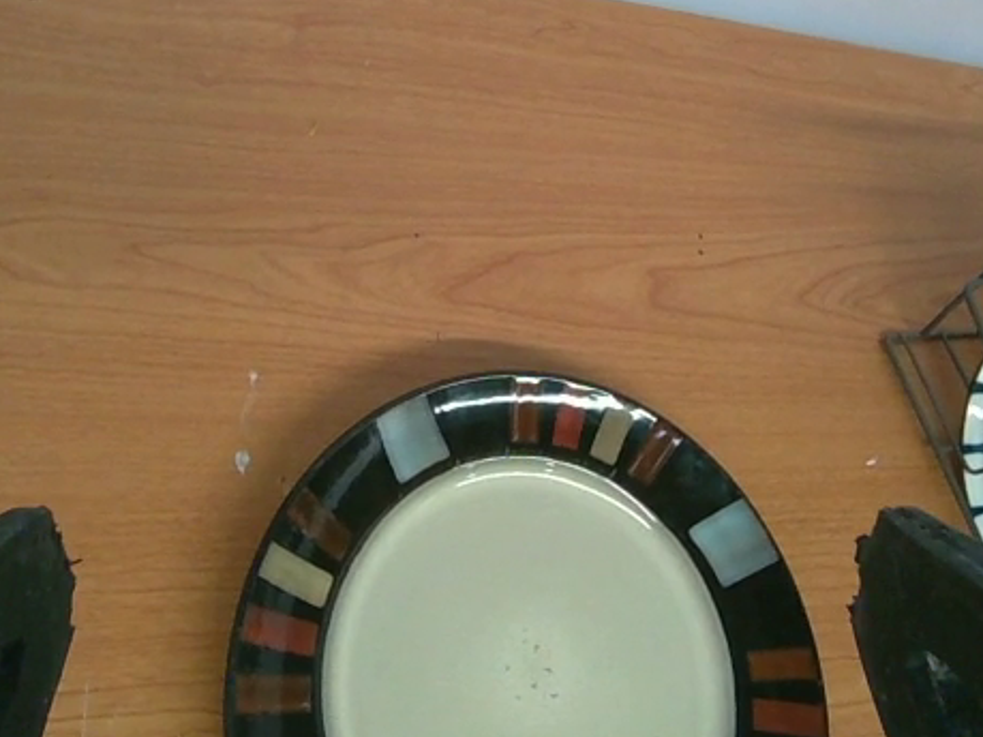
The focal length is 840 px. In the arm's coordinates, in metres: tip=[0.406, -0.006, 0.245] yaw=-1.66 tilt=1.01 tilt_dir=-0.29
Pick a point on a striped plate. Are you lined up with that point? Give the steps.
Striped plate: pixel (512, 573)
Where the gripper would land if lowered straight down: (266, 691)
Error right in the picture ≈ 0.090 m
Error up in the picture ≈ 0.043 m
Picture right, in the arm's axes = (cos(yaw), sin(yaw)) = (cos(-1.66), sin(-1.66)) = (-0.089, -0.996)
Picture up, in the arm's axes = (-sin(yaw), cos(yaw)) = (0.996, -0.089)
Move = error right × picture right + error up × picture up = 0.090 × (-0.089, -0.996) + 0.043 × (0.996, -0.089) = (0.035, -0.093) m
New position = tip + move = (0.406, -0.006) + (0.035, -0.093) = (0.441, -0.099) m
Distance to move = √(0.035² + (-0.093)²) = 0.099 m
Lined up (within 0.02 m)? 0.099 ≥ 0.02, so no
